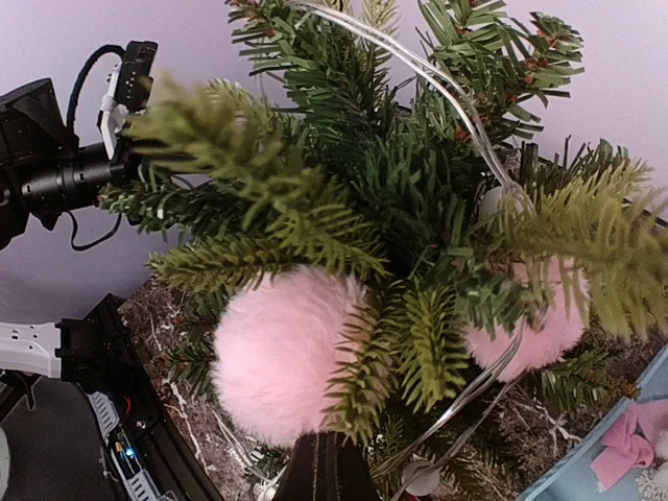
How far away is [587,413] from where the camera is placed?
0.301 m

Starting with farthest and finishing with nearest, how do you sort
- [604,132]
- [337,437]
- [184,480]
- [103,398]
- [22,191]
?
[103,398] → [604,132] → [184,480] → [22,191] → [337,437]

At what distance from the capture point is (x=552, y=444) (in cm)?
29.8

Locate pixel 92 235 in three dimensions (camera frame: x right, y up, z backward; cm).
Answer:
(-42.0, 2.9, -55.4)

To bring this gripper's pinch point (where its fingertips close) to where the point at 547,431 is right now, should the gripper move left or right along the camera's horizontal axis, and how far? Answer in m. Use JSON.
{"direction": "right", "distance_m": 0.246}

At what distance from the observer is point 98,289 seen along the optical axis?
0.608m

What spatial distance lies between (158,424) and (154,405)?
0.029 m

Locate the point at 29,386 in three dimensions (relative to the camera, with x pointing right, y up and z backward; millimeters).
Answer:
(-617, -283, -533)

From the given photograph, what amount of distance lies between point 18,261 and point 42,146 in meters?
0.399

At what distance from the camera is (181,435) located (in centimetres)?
42.0

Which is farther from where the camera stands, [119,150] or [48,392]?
[48,392]

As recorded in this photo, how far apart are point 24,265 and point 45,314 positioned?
118 mm

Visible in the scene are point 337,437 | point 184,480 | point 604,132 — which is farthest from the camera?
point 604,132

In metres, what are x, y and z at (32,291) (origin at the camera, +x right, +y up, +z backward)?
(-0.536, -0.074, -0.503)

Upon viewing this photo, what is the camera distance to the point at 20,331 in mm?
337

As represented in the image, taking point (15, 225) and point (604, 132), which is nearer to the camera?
point (15, 225)

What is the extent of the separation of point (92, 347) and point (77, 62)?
42.1 cm

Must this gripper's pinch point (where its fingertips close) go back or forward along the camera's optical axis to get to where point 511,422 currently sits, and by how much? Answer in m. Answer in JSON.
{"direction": "forward", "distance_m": 0.236}

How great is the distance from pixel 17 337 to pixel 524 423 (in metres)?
0.621

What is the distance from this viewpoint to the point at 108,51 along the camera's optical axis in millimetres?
206

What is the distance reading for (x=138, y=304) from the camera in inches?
23.19

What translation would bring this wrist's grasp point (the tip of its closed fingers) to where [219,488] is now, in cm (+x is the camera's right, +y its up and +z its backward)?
(-13.1, -24.4, -27.1)

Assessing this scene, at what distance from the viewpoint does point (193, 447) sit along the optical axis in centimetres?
40.6

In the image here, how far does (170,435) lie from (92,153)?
379 mm

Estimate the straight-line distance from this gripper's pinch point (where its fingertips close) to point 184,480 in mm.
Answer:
420

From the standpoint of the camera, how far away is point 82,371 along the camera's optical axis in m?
0.376

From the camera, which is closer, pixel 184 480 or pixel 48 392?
pixel 184 480
